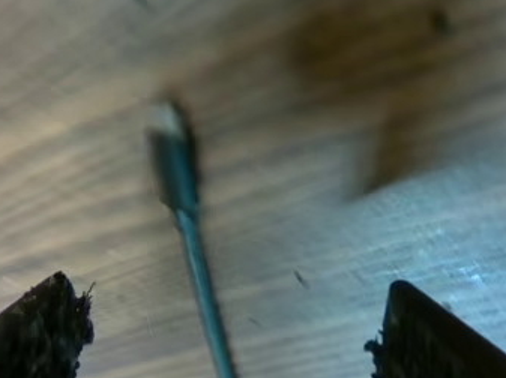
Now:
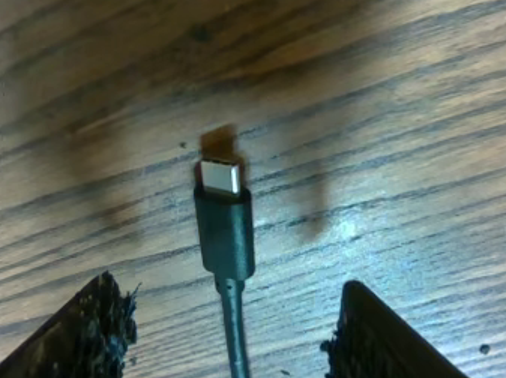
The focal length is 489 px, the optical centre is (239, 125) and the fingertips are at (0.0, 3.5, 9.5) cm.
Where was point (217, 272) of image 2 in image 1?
[169, 204]
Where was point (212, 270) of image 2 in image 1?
[166, 203]
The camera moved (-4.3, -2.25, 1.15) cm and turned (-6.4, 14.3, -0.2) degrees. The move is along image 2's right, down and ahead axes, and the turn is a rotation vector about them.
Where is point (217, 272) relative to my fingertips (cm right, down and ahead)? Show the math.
Match in image 1: (169, 204)
Lens distortion: small
Corrected for the turn = (169, 204) rotated by (6.4, -14.3, 0.2) degrees = (38, 152)
Parallax in x = 38 - 217 = -179 px
Pixels from centre = 38 - 239 = -201 px
Depth = (focal length * move right - pixels from centre * move ahead) / parallax = (489 * (-4.3) - (-201) * 1.15) / (-179) = (-2102.7 - (-231.15)) / (-179) = -1871.55 / (-179) = 10.5 cm
Right of the camera = (x - centre x) * depth / focal length = (217 - 239) * 10.5 / 489 = -0.5 cm
Down from the camera = (y - centre y) * depth / focal length = (272 - 125) * 10.5 / 489 = 3.2 cm
From the fingertips = (right, down, depth) - fingertips = (-0.5, 3.2, 10.5) - (0.0, 3.5, 9.5) = (-0.5, -0.3, 1.0) cm
Between the fingers? maybe
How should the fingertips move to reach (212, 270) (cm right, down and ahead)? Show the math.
Match in image 1: (166, 203)
Lens distortion: small
Corrected for the turn = (166, 203) rotated by (6.4, -14.3, 0.2) degrees = (35, 151)
Parallax in x = 35 - 212 = -177 px
Pixels from centre = 35 - 239 = -204 px
Depth = (focal length * move right - pixels from centre * move ahead) / parallax = (489 * (-4.3) - (-204) * 1.15) / (-177) = (-2102.7 - (-234.6)) / (-177) = -1868.1 / (-177) = 10.6 cm
Right of the camera = (x - centre x) * depth / focal length = (212 - 239) * 10.6 / 489 = -0.6 cm
Down from the camera = (y - centre y) * depth / focal length = (270 - 125) * 10.6 / 489 = 3.1 cm
From the fingertips = (right, down, depth) - fingertips = (-0.6, 3.1, 10.6) - (0.0, 3.5, 9.5) = (-0.6, -0.4, 1.1) cm
Between the fingers? maybe
